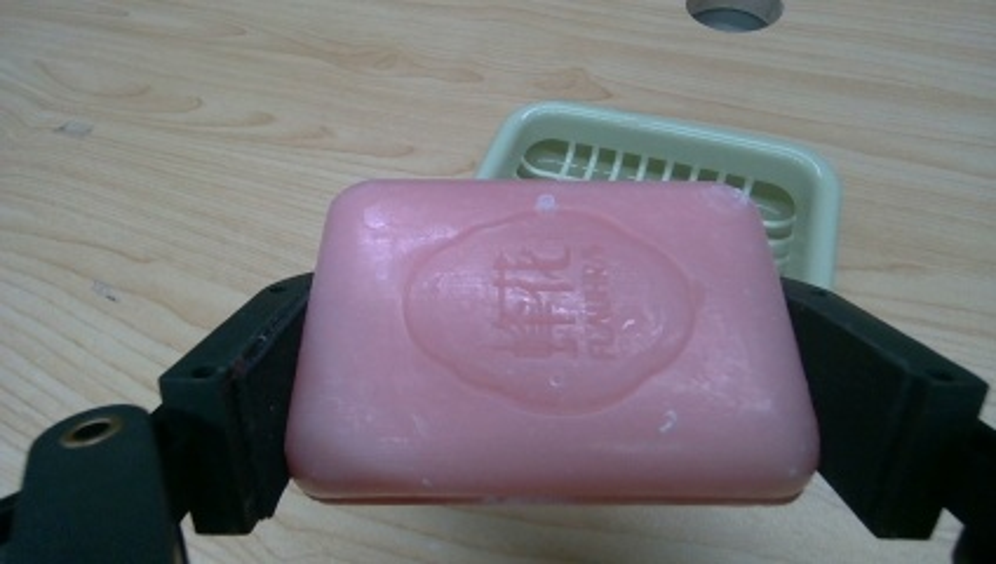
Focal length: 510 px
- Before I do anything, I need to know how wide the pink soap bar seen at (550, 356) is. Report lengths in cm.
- ~4.7 cm.
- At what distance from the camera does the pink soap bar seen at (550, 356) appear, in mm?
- ~71 mm.
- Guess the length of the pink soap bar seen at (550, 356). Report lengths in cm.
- ~7.1 cm.
